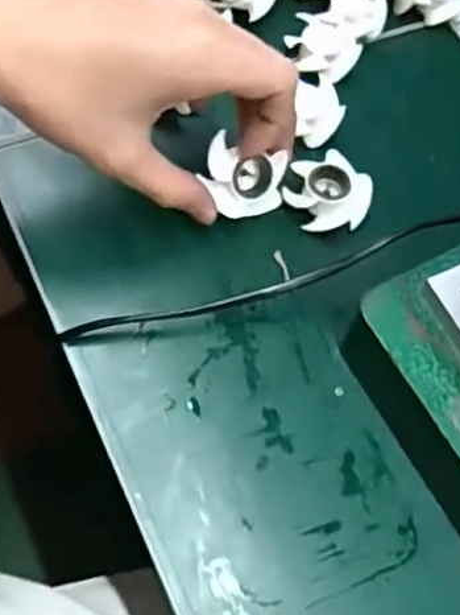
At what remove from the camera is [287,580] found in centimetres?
32.5

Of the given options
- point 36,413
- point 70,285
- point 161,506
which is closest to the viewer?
point 161,506

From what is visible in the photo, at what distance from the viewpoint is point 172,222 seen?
1.333ft

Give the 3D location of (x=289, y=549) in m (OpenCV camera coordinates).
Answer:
(0.025, 0.102, 0.330)

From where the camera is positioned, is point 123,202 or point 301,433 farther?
point 123,202

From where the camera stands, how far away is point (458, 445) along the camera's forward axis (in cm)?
31.2

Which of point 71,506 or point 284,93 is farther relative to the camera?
point 71,506

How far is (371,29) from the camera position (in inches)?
17.91

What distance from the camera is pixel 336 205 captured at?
0.39 m

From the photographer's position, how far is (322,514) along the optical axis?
337 millimetres

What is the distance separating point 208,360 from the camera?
1.200ft

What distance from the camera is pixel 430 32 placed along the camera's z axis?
470 mm

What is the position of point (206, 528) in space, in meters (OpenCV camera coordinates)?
(-0.010, 0.092, 0.332)

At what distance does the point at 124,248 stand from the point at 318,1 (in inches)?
7.96

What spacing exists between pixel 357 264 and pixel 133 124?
122 millimetres

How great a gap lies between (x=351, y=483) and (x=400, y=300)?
8.4 centimetres

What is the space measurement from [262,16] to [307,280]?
18.7 centimetres

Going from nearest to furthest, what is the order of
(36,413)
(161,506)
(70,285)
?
1. (161,506)
2. (70,285)
3. (36,413)

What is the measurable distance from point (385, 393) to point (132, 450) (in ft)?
0.37

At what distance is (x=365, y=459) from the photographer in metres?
0.35

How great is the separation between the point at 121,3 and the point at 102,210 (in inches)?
4.67

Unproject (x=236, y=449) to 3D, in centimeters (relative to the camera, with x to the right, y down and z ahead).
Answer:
(0.3, 6.3, 34.7)
